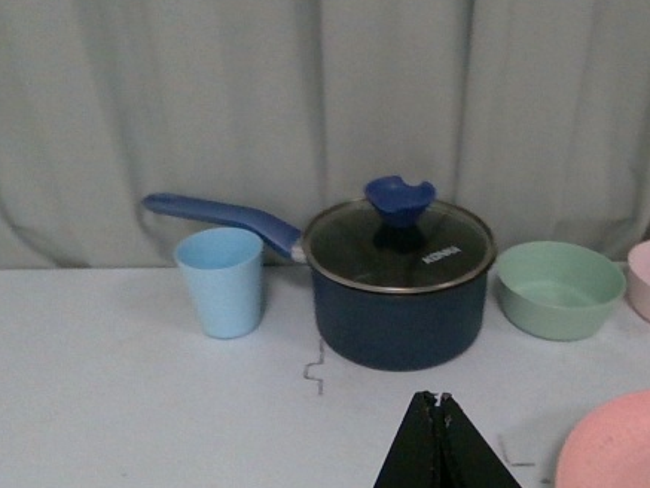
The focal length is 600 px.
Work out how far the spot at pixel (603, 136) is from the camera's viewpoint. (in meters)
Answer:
0.556 m
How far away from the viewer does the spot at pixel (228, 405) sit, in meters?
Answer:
0.487 m
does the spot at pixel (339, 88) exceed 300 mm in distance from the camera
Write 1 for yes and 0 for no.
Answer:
1
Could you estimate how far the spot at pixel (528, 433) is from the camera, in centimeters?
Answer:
43.8 cm
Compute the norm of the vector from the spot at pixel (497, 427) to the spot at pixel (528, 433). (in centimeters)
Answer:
2.4 cm
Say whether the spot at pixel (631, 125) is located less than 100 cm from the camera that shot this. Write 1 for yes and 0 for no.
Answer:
1
